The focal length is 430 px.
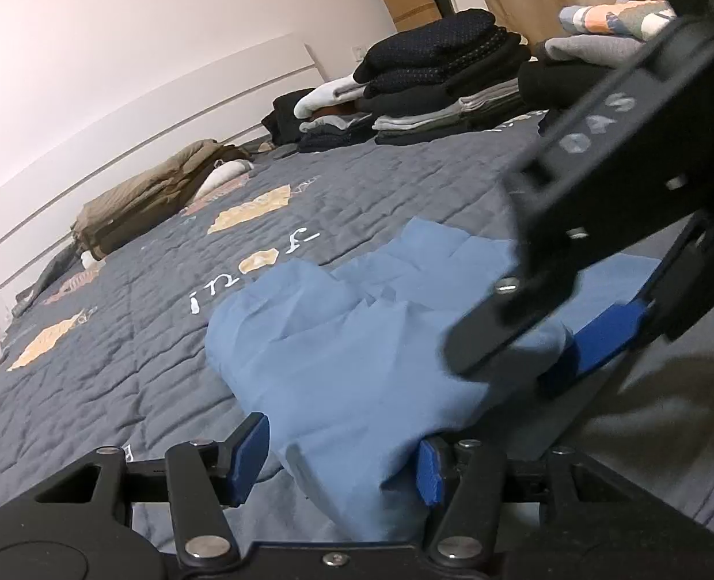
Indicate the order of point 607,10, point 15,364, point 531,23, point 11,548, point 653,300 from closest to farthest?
point 11,548, point 653,300, point 607,10, point 15,364, point 531,23

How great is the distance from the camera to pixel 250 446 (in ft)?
0.363

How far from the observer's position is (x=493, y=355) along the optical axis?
122mm

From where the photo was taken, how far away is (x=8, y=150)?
1262 millimetres

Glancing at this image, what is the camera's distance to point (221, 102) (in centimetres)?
161.9

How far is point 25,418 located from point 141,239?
88.8cm

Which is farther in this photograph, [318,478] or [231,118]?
[231,118]

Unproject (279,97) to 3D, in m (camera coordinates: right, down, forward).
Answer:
(-0.325, -0.842, 1.721)

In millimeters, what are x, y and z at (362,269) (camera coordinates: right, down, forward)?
(5, -17, 359)

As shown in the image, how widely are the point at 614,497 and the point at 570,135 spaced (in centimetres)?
7.8

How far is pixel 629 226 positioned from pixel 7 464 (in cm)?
54.9

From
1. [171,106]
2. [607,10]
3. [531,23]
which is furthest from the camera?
[171,106]

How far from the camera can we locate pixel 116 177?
1.476 meters

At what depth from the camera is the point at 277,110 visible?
5.203 ft

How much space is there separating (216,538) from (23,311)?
164.2 centimetres

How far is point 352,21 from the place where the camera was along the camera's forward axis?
6.021ft

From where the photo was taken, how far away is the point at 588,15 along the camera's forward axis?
0.393m

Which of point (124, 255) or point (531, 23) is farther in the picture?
point (531, 23)

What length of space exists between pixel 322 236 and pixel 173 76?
1480mm

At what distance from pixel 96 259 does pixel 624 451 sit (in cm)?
148.2

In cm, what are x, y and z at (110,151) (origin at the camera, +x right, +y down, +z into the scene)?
(-96.7, -56.8, 144.9)

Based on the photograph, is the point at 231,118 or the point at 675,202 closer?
the point at 675,202

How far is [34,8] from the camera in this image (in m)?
1.155
